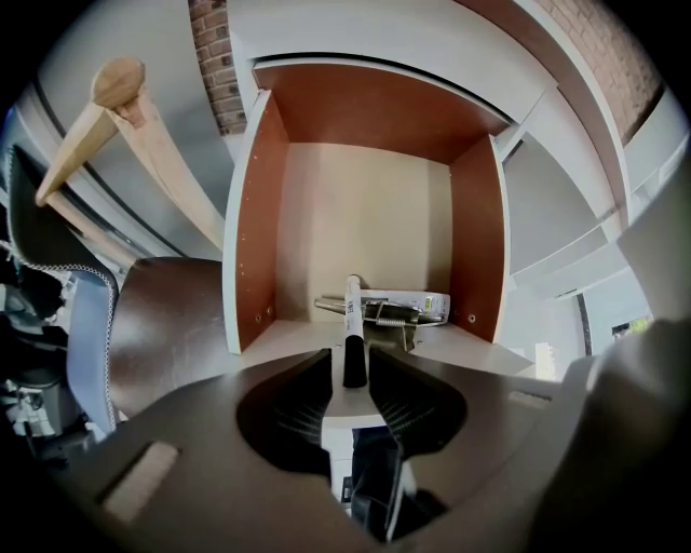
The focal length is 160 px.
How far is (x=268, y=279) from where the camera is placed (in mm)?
200

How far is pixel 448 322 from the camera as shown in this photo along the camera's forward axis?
236 mm

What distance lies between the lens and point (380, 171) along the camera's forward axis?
22.5cm

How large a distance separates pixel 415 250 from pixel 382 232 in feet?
0.184

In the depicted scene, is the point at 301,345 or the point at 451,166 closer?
the point at 301,345

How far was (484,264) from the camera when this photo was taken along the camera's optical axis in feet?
0.569

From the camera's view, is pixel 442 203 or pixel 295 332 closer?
pixel 295 332

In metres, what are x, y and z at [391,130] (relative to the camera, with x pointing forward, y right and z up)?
(0.179, 0.059, 0.199)

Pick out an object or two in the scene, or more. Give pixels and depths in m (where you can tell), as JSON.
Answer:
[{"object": "open drawer", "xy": [260, 216], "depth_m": 0.163}, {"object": "marker", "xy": [352, 324]}, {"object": "white box", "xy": [419, 301], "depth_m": 0.220}]

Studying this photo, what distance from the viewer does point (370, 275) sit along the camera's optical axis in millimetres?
236

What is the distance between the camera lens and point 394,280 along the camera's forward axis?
23.7cm

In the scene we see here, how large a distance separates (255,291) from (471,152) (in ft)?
1.132

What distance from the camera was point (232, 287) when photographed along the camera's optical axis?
124 millimetres

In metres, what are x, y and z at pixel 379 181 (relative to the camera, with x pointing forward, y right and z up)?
(0.226, 0.047, 0.139)

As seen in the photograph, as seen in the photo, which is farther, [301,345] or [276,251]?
[276,251]

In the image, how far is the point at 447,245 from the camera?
0.237 m

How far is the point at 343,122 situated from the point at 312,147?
0.066 metres

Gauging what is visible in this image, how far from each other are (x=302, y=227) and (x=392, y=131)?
0.189m
